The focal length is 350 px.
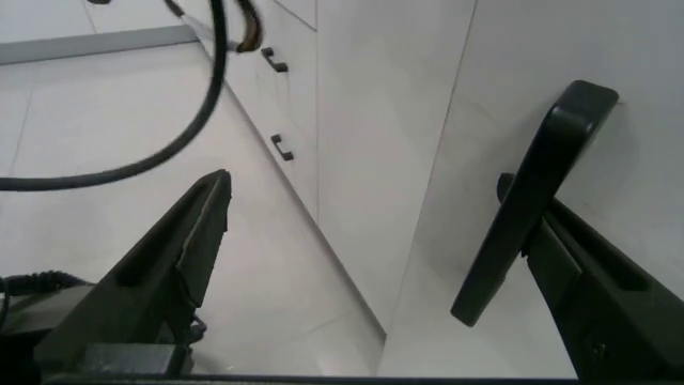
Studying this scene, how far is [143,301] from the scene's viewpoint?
7.0 cm

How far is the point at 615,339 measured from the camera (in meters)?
0.071

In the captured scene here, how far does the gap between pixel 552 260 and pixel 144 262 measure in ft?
0.330

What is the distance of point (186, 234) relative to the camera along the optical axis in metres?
0.088

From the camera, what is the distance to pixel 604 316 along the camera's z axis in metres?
0.072

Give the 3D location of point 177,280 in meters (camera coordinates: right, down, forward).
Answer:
(-0.038, 0.021, 0.083)

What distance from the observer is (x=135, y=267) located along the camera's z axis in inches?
3.04

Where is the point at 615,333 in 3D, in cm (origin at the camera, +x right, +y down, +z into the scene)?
(5.5, 2.8, 7.0)

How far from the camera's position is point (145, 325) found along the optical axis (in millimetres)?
70

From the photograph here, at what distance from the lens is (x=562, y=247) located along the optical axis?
0.087 metres

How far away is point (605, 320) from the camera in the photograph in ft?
0.237

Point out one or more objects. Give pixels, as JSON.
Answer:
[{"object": "black bar handle", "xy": [535, 203]}]
